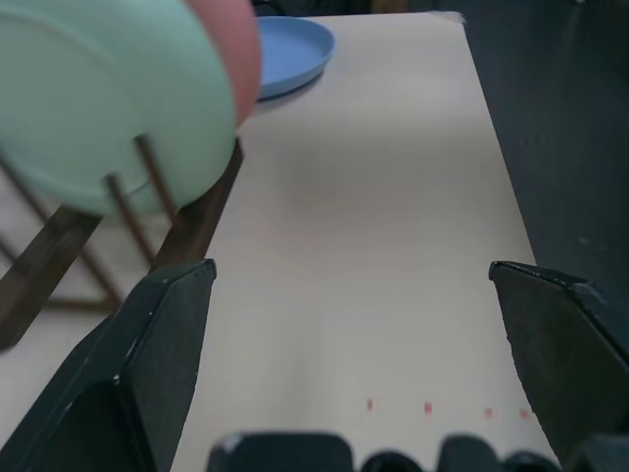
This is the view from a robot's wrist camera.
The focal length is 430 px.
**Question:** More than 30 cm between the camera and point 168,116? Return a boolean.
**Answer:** False

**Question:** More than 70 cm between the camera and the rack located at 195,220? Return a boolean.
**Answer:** False

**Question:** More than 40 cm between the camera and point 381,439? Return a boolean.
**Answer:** False

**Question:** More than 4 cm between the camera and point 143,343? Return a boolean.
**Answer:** True

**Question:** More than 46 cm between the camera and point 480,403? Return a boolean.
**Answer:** False

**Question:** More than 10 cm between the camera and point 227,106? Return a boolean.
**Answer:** True

